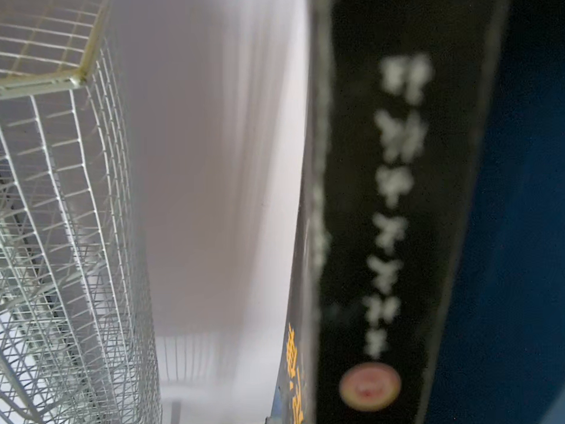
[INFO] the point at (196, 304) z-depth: 51.6 cm
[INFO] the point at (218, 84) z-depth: 33.1 cm
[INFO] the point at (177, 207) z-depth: 41.1 cm
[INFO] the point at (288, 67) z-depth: 32.2 cm
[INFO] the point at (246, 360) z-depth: 61.6 cm
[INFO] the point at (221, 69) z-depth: 32.2 cm
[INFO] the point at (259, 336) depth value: 57.7 cm
